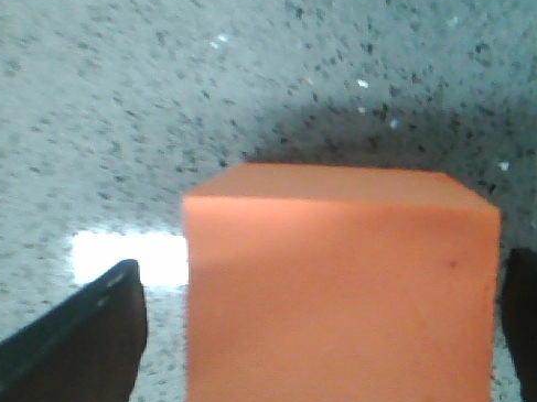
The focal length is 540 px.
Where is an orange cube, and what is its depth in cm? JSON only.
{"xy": [342, 281], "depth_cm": 10.5}
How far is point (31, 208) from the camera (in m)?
0.167
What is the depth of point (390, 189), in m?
0.120
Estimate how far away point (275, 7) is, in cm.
16.1
